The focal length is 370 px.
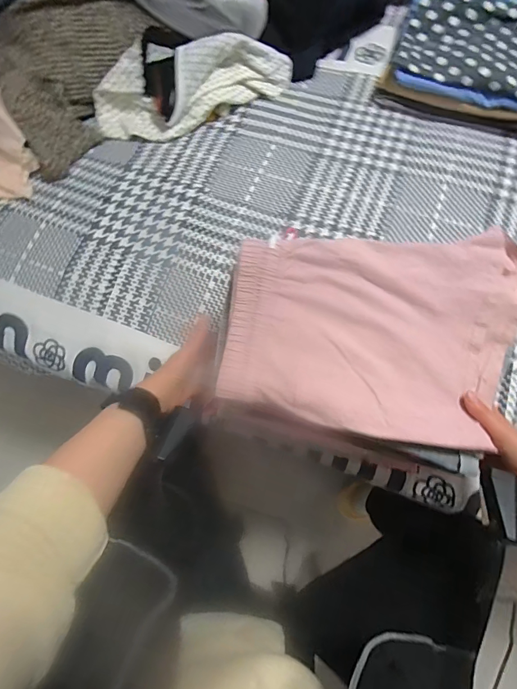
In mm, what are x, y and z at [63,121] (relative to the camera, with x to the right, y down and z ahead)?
(-337, -386, 643)

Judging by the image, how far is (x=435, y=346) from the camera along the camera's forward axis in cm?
43.6

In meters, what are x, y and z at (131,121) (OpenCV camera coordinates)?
(-0.236, -0.413, 0.691)

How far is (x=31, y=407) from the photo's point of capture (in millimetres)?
1465

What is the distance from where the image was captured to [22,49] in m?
0.62

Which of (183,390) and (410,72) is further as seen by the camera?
(410,72)

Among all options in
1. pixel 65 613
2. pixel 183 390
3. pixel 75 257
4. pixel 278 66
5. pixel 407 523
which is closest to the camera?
pixel 65 613

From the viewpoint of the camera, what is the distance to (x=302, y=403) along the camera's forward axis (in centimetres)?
39.9

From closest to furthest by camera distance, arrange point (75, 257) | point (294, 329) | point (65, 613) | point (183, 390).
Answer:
1. point (65, 613)
2. point (294, 329)
3. point (183, 390)
4. point (75, 257)

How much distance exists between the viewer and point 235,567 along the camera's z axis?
47.1 cm

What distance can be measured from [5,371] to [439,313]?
149.0 centimetres

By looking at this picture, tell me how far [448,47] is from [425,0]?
102 mm

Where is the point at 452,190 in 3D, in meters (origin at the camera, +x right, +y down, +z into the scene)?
(0.326, -0.258, 0.626)

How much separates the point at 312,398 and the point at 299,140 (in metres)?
0.50

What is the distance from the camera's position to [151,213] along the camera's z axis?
0.63 meters

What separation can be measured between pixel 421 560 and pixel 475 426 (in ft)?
0.75

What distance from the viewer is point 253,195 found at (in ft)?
2.08

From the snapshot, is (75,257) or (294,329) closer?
(294,329)

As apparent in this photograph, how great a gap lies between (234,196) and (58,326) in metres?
0.36

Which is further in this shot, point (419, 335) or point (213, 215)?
point (213, 215)

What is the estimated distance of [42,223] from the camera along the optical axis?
0.62 meters

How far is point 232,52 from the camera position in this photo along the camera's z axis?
0.64 metres

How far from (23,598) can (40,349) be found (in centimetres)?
44.5
